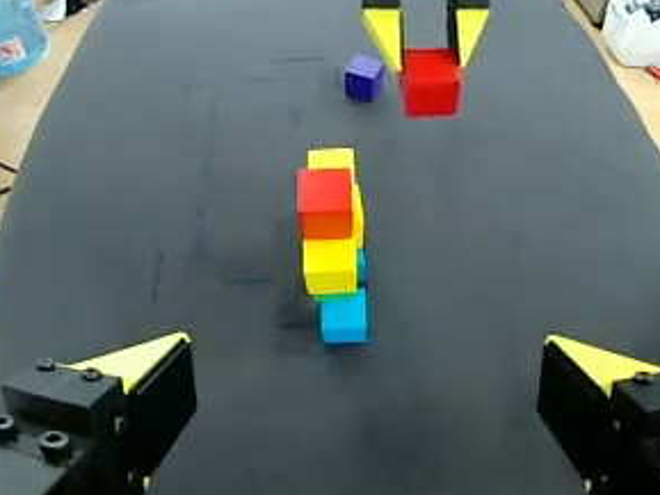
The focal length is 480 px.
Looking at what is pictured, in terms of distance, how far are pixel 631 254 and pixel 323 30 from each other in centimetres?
42.4

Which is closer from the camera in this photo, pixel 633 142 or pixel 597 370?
pixel 597 370

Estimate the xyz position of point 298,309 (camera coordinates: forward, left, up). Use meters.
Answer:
(0.360, 0.024, -0.047)

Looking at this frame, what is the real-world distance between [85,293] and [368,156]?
0.279 m

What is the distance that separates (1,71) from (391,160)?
6.817 feet

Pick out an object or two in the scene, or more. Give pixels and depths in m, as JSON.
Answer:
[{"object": "purple cube", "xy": [364, 78], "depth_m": 0.448}]

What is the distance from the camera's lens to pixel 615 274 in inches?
14.15

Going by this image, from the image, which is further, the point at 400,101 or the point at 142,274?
the point at 400,101

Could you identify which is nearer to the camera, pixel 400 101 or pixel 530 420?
pixel 530 420

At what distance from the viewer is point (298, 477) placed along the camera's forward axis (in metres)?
0.296

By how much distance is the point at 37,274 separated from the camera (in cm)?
37.3

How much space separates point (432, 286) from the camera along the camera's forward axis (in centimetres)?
36.5

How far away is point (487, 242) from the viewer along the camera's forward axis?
38.3cm

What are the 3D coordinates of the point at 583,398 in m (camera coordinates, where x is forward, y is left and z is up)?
(0.080, -0.047, -0.031)

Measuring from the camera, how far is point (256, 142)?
0.445m

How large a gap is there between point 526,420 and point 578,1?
229.9 cm

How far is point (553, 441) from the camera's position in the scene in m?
0.296

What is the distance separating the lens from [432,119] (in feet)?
1.490
